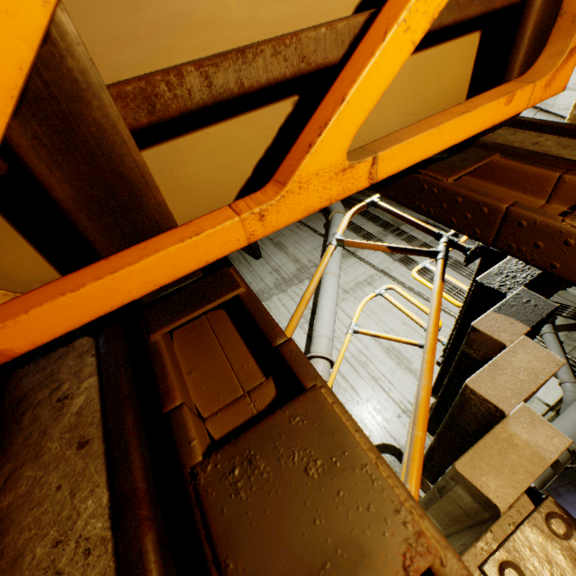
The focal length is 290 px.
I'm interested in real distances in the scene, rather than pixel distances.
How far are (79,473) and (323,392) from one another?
848 mm

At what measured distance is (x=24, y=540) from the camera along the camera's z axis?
0.85m

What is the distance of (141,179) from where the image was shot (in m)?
0.74

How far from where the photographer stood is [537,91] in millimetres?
1210

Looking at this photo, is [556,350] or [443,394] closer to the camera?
[443,394]

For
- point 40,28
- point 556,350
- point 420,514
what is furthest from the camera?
point 556,350

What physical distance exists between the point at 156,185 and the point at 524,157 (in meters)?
2.10

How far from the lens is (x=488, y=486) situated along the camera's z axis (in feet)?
4.41

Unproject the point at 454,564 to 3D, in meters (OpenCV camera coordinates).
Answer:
(0.35, 0.59, 0.61)

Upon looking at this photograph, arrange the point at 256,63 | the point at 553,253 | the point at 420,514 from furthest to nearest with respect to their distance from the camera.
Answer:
the point at 553,253, the point at 256,63, the point at 420,514

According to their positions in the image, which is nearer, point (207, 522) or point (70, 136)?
point (70, 136)

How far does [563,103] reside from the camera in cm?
623

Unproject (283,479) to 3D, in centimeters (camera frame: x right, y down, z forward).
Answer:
(-1, 50, 76)

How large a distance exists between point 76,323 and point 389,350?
747cm

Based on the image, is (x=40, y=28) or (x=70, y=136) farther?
(x=70, y=136)

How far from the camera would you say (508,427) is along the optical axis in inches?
58.8

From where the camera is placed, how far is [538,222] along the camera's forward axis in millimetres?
1324

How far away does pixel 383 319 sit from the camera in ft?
26.4

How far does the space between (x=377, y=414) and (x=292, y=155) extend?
21.8 ft

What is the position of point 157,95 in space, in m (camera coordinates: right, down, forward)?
(-0.32, -0.47, 0.71)

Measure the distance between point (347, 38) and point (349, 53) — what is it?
0.04 metres

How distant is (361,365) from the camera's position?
23.6ft

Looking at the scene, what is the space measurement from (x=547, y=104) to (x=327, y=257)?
7597 mm
